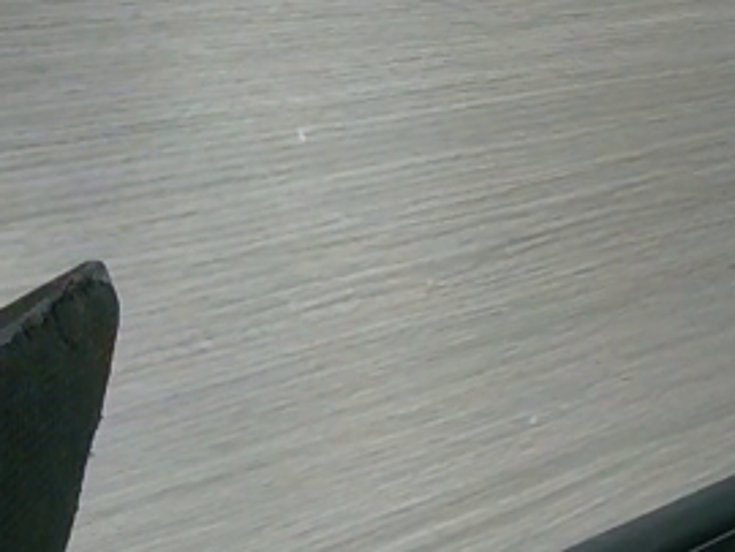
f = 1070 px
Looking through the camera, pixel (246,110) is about 30.7cm away.
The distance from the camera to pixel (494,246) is 36.3cm.
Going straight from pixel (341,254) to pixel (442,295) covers 4.2cm.
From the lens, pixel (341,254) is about 33.5cm away.
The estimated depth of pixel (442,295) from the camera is 35.7cm.
